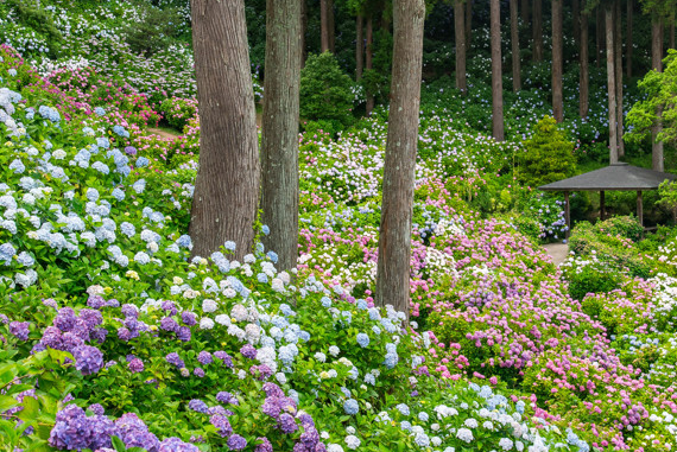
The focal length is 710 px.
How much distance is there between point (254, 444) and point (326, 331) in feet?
4.67

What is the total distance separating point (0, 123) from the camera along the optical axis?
5.13 metres

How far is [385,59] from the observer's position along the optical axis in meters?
20.8

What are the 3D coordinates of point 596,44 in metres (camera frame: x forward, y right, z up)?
(26.63, 9.68, 6.82)

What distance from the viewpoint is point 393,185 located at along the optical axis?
21.1 feet

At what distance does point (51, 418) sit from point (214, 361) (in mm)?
1515

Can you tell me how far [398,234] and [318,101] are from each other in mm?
10862

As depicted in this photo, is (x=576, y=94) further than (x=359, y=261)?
Yes

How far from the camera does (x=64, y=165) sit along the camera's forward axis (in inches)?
194

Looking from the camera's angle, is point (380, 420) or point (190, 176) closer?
point (380, 420)

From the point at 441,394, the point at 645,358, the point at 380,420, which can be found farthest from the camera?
the point at 645,358

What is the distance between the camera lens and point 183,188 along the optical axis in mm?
5642

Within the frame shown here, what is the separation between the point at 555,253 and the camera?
556 inches

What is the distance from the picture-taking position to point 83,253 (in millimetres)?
4028

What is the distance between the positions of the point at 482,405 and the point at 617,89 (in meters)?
20.7

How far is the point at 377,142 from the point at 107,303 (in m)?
12.6

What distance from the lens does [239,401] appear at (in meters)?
3.00

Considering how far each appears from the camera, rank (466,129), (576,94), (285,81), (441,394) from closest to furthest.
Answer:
(441,394) < (285,81) < (466,129) < (576,94)

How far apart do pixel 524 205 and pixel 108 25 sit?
12778mm

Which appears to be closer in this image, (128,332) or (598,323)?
(128,332)

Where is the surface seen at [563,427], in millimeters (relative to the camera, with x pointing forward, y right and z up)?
(5097, 1581, -1415)

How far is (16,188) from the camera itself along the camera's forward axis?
4.21m

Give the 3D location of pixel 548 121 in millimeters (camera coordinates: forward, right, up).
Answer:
(19077, 5606, 2804)
